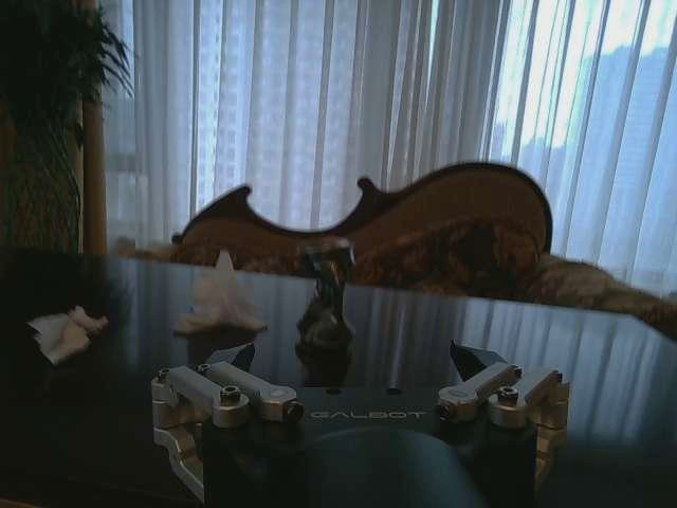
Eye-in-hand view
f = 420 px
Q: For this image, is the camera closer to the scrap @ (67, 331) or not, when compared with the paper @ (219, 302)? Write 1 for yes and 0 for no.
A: 1
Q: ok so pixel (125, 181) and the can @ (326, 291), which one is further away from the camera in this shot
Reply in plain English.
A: Pixel (125, 181), it's more distant.
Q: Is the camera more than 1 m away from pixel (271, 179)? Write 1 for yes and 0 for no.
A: 1
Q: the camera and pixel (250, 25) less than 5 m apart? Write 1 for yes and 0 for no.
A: 1
